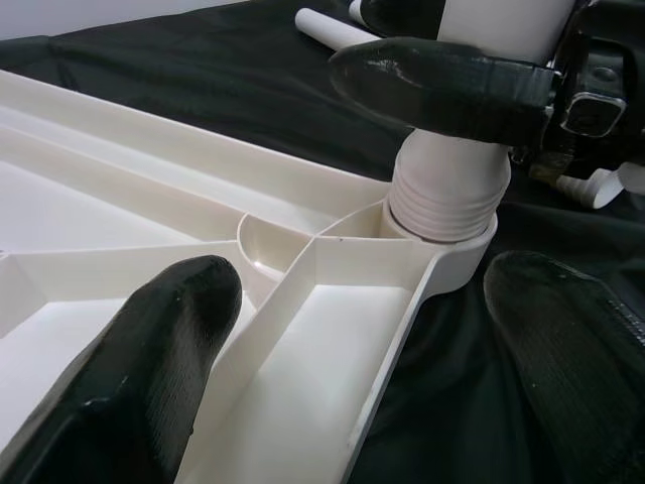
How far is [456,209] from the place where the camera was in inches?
6.45

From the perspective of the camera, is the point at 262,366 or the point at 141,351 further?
the point at 262,366

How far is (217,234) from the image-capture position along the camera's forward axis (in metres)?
0.205

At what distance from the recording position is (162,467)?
0.064 meters

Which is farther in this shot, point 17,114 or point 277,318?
point 17,114

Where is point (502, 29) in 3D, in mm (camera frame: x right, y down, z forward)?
(50, -61, 116)

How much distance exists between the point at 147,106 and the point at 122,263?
0.200 m

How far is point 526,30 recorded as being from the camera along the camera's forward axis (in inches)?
4.52

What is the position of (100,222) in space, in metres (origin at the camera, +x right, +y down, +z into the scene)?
(-0.125, -0.010, 0.222)

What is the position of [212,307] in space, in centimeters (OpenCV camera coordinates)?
(-2.4, 1.4, 8.6)

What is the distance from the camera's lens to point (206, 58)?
40.5 cm

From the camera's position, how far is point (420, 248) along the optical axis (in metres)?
0.173

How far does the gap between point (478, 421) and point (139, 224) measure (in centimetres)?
19.0

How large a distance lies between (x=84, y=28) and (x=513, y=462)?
1.807 ft

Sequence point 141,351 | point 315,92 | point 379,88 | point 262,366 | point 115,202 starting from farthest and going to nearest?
point 315,92 > point 115,202 > point 262,366 > point 379,88 > point 141,351

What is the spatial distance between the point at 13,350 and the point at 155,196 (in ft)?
0.304

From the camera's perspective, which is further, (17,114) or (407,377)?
(17,114)

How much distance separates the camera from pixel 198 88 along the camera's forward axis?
1.174ft

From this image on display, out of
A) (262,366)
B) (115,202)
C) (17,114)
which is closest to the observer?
(262,366)

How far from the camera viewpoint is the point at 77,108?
0.270m

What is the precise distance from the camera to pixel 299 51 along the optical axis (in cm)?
42.7

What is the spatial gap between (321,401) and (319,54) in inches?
14.58
